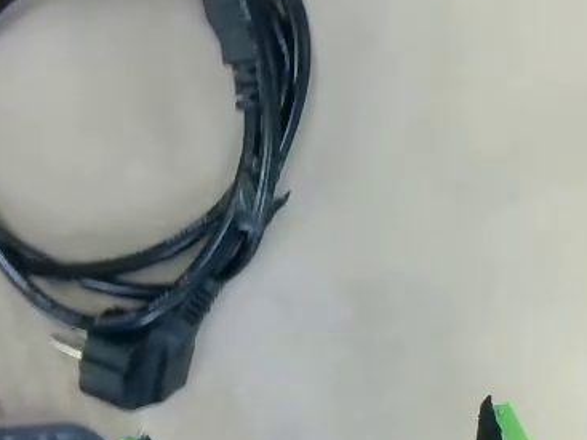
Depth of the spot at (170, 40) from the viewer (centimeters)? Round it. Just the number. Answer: 19
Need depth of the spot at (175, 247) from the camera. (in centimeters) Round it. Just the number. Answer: 21
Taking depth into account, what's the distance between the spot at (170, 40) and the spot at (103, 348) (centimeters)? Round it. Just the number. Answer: 11
